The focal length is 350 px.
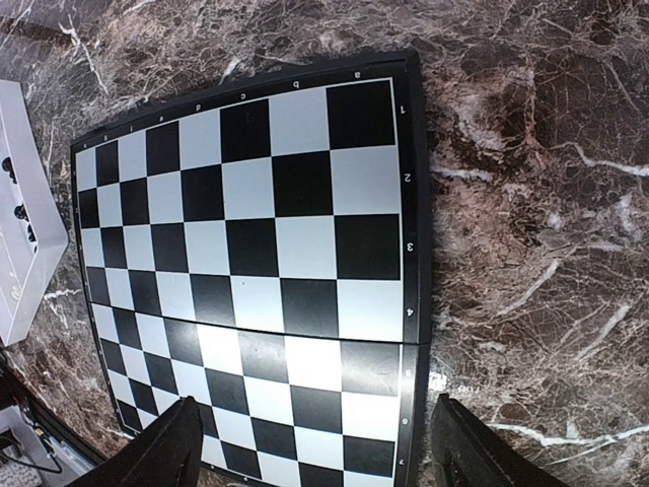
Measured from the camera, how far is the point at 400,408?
169 mm

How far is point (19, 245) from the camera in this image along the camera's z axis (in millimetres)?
318

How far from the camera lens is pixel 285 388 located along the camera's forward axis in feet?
0.63

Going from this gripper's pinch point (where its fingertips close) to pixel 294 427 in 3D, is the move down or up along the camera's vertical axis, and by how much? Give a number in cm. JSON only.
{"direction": "down", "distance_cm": 6.2}

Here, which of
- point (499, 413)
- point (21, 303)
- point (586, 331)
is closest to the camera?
point (586, 331)

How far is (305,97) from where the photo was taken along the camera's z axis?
163 mm

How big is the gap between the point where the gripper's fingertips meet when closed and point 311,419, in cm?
11.0

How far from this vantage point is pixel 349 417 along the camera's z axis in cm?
18.1

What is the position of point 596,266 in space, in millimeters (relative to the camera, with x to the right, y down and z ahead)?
(143, 11, 137)

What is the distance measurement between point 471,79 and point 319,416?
201 millimetres

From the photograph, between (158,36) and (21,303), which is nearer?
(158,36)

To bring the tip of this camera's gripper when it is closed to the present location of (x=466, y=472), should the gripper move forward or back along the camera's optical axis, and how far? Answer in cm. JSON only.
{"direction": "back", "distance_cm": 2.3}

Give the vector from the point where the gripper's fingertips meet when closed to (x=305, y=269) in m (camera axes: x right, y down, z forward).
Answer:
(-0.005, -0.039, 0.083)

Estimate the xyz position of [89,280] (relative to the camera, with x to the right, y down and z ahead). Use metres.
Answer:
(-0.191, 0.031, 0.252)

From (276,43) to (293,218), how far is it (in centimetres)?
10.6

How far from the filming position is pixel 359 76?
0.15 metres

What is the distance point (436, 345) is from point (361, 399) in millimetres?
50

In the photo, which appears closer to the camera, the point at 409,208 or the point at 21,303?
the point at 409,208

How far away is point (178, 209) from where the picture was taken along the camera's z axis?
7.92 inches

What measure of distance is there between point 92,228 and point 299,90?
0.20 meters

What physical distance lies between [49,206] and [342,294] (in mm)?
308

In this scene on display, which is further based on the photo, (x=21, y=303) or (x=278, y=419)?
(x=21, y=303)

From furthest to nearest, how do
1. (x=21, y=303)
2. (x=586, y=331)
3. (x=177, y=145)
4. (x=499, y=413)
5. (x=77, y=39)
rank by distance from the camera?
1. (x=21, y=303)
2. (x=77, y=39)
3. (x=177, y=145)
4. (x=499, y=413)
5. (x=586, y=331)

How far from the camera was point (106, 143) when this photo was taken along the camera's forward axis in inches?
8.68

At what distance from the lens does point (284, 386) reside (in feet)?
0.63

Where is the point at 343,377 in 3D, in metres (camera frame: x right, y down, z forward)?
(0.015, 0.072, 0.178)

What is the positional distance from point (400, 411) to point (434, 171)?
127 mm
